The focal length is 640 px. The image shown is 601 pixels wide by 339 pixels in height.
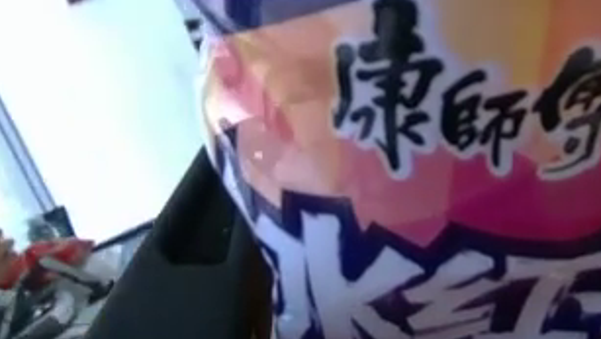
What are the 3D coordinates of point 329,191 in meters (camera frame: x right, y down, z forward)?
(0.003, 0.002, 0.063)

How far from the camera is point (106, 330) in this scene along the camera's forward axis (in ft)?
0.26

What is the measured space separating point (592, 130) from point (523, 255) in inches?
0.60

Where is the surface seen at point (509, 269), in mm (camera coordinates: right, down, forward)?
(22, 10, 65)

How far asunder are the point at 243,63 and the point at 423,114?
0.02 m

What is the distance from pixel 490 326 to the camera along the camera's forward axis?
71mm

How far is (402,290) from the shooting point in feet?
0.22

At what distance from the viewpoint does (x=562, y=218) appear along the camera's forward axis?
0.203ft

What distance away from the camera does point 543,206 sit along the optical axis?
0.06 metres

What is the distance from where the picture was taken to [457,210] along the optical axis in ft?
0.20

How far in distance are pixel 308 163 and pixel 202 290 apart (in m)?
0.03

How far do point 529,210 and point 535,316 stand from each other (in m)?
0.02

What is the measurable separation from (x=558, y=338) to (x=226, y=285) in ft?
0.13

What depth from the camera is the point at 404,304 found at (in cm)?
7.0

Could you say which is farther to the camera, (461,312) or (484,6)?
(461,312)

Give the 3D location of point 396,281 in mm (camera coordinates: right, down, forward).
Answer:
(10, 12, 68)

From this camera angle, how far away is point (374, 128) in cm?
5.8

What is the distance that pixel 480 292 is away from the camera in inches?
2.66
